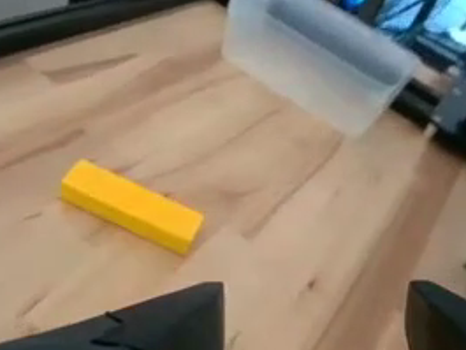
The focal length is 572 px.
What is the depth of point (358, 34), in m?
0.619
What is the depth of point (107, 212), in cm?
36.0
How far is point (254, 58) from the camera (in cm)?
57.1
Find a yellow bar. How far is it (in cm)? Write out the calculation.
Position in the image: (132, 204)
Edges: (65, 175), (197, 237)
Apparent size = sqrt((197 - 65)**2 + (237 - 175)**2) = 146 px
Physical size ~ 9.2 cm
Depth = focal length * physical size / apparent size = 572 * 9.2 / 146 = 36.0 cm
